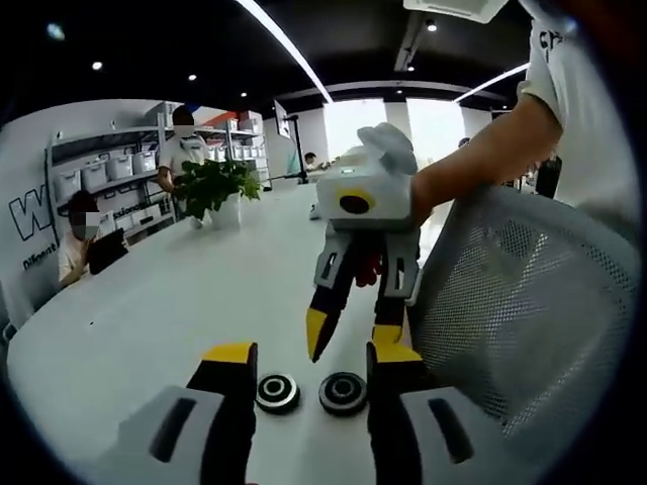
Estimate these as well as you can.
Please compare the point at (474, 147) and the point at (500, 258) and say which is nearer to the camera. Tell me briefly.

Should be the point at (500, 258).

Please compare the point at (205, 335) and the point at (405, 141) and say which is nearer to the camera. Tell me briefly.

Should be the point at (405, 141).

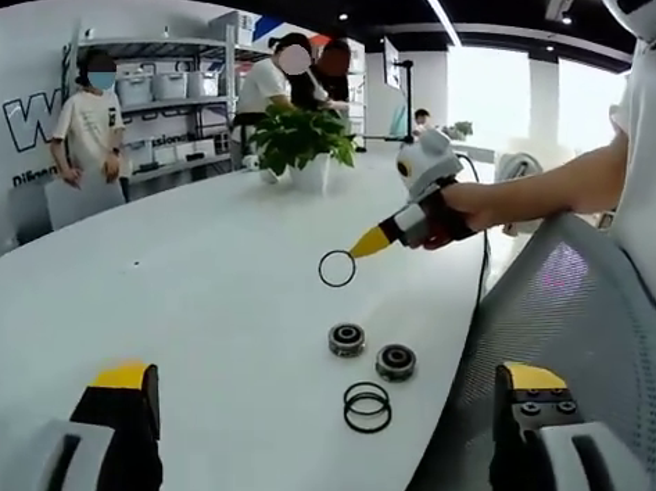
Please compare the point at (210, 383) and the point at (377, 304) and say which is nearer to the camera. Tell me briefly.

Should be the point at (210, 383).

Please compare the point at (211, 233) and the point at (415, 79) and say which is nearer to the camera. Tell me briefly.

Should be the point at (211, 233).

